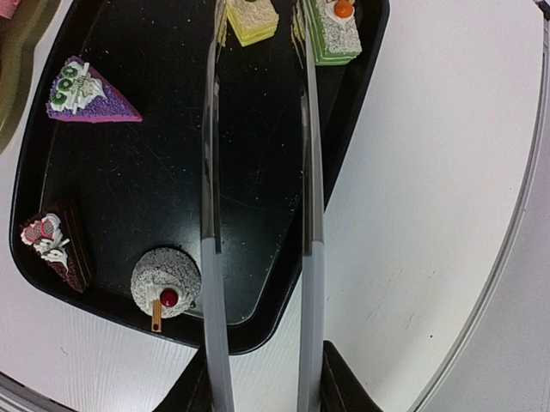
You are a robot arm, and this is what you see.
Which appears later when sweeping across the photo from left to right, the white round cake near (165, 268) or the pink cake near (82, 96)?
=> the white round cake
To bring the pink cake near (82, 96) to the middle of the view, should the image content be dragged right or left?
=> right
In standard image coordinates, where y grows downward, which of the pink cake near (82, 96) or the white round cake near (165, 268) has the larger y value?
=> the white round cake
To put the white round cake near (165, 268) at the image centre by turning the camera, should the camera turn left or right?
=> left
